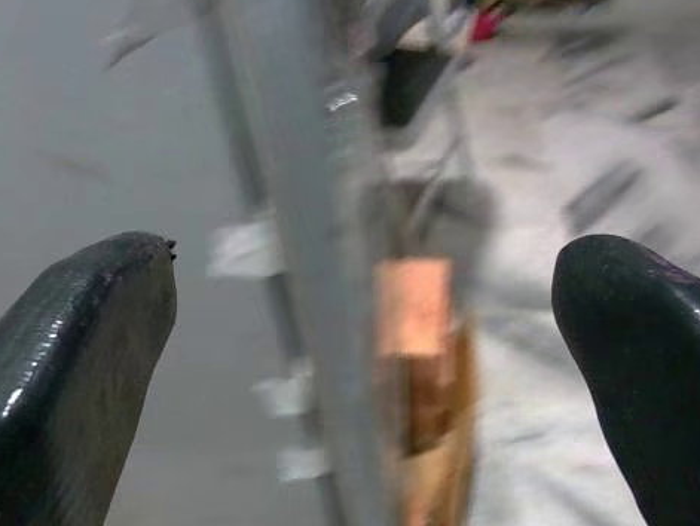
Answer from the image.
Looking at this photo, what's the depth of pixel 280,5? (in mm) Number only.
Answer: 240
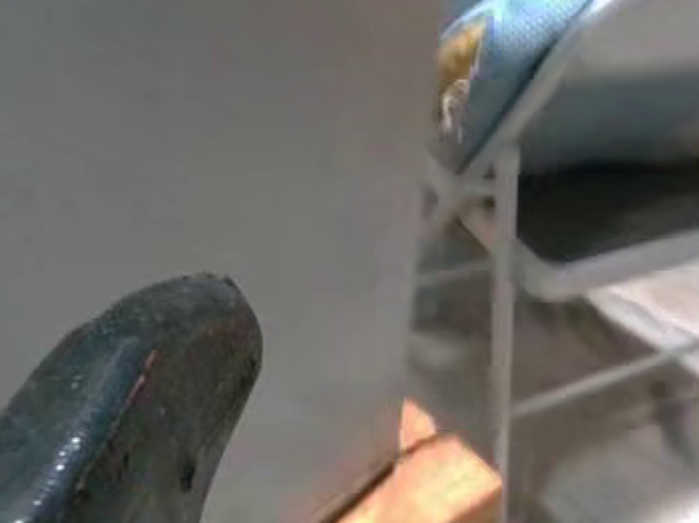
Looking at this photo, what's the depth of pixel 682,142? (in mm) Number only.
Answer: 908
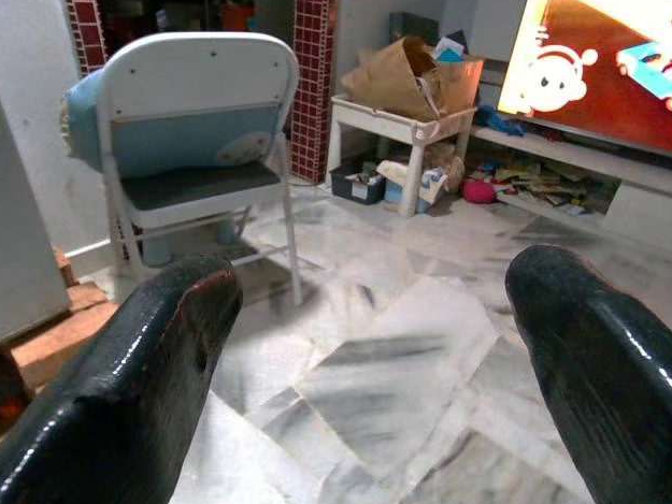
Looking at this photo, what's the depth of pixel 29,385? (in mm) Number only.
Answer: 828
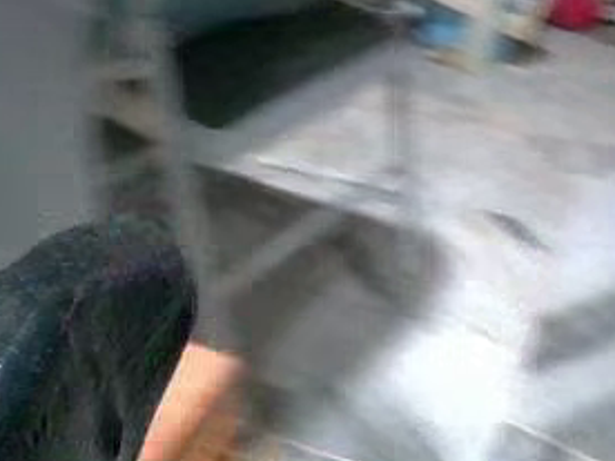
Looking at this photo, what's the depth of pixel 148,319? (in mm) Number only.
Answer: 91
